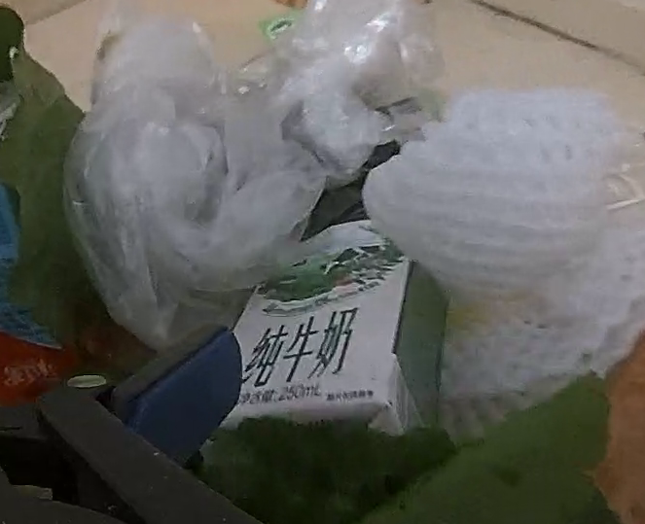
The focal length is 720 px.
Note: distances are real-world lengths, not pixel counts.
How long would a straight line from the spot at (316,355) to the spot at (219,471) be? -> approximately 0.039 metres
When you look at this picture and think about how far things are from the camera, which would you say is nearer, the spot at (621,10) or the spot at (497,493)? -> the spot at (497,493)
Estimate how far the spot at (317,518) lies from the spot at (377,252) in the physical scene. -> approximately 0.087 metres
